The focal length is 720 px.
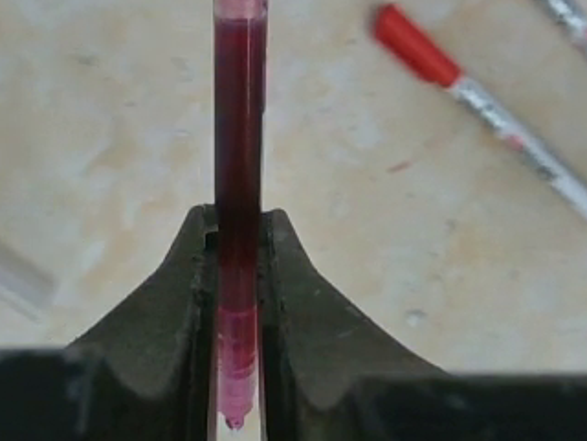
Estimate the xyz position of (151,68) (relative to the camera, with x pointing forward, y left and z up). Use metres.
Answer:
(0.268, 0.055, 0.058)

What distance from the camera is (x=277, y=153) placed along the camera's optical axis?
288 mm

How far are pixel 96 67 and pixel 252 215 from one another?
15.3cm

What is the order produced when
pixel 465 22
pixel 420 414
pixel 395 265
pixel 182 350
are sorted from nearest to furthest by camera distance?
pixel 420 414 < pixel 182 350 < pixel 465 22 < pixel 395 265

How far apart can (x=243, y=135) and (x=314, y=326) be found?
4.9cm

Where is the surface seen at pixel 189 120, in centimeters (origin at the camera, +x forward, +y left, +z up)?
(27.7, 4.1, 3.9)

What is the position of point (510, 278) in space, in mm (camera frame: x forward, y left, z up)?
(327, -95, -25)

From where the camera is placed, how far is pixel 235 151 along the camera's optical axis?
13.0cm

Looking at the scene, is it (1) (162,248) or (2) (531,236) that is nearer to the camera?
(1) (162,248)

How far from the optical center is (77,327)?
0.289 metres

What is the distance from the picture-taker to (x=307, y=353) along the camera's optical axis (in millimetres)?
80

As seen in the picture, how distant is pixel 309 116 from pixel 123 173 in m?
0.077

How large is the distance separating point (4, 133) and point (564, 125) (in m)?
0.231

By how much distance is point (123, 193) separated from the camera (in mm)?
278

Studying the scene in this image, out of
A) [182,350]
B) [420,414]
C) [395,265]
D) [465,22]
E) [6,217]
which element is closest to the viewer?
[420,414]

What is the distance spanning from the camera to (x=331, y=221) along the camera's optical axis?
0.987 ft

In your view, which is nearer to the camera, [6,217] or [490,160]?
[6,217]

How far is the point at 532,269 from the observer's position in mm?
328

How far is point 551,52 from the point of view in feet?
0.994

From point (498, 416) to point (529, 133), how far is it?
284mm

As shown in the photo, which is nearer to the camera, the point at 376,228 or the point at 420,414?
the point at 420,414

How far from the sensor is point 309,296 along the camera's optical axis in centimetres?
10.0

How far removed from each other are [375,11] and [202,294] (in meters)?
0.208
